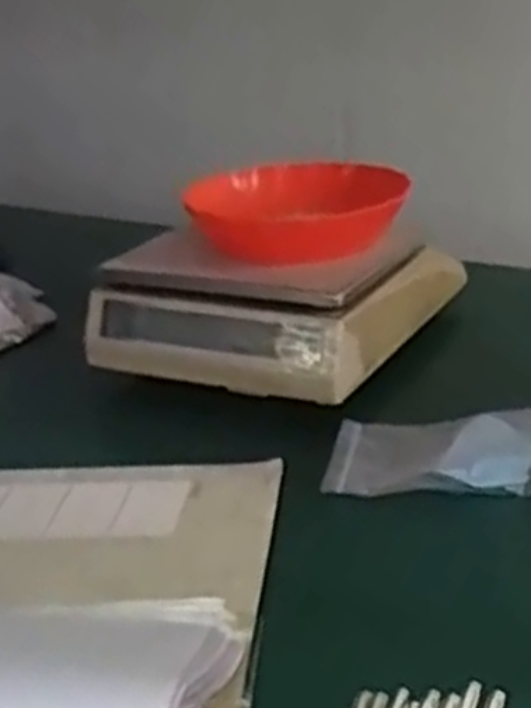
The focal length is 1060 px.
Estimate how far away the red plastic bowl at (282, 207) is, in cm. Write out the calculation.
Endpoints: (181, 204), (404, 204)
Actual size: about 22.0 cm
Apparent size = 404 - 181 = 223 px
Distance = focal length * actual size / apparent size = 1060 * 22.0 / 223 = 104.6 cm
